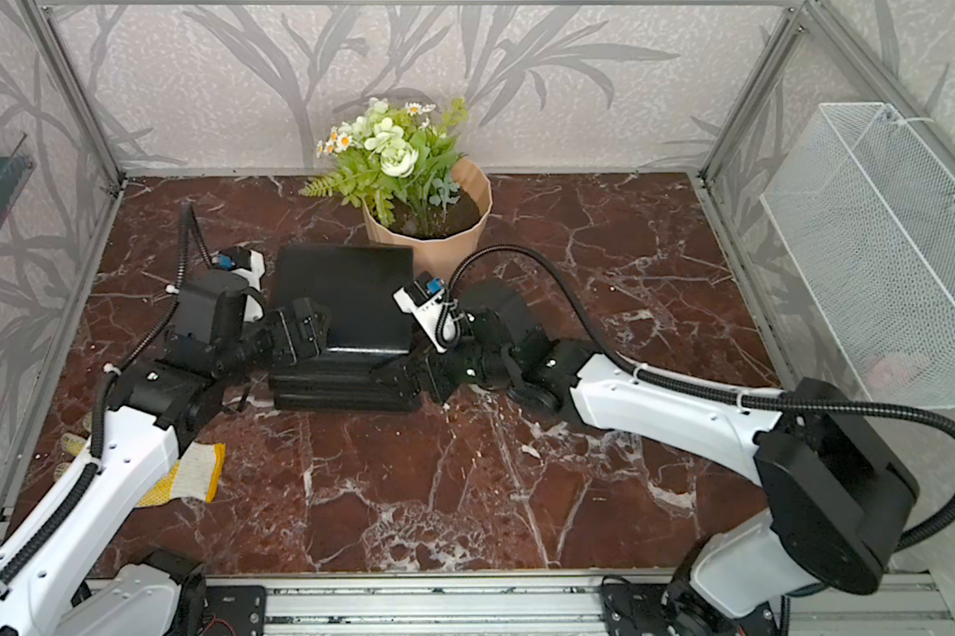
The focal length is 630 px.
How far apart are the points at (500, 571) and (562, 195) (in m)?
0.67
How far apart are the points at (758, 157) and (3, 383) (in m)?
1.31
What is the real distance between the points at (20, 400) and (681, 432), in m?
0.93
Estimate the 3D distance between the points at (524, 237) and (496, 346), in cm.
49.5
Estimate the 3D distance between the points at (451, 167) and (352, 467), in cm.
47.4
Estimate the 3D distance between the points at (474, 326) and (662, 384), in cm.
19.5
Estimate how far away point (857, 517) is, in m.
0.44
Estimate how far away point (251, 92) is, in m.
1.13
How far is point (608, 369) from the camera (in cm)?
60.1
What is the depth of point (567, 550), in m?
0.81
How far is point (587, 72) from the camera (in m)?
1.11
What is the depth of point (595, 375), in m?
0.60
